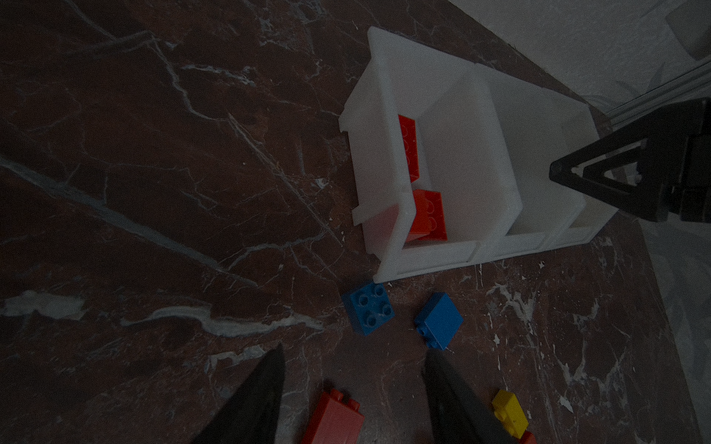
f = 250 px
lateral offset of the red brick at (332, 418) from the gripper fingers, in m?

0.014m to the left

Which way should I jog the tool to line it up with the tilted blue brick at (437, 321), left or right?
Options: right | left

right

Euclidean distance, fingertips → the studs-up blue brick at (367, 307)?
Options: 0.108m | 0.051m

0.108m

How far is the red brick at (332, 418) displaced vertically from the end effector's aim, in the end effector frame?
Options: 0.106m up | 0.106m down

0.106m down

